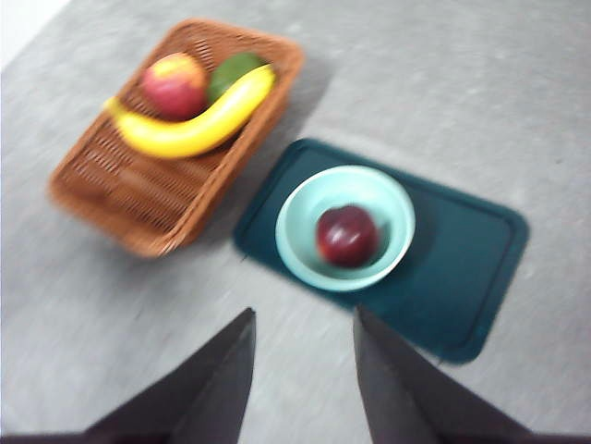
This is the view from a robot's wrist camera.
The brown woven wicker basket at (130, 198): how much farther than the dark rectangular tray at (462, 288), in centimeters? about 11.0 centimetres
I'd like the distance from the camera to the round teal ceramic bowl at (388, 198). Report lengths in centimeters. about 38.8 centimetres
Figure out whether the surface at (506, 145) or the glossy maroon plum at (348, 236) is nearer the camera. the glossy maroon plum at (348, 236)
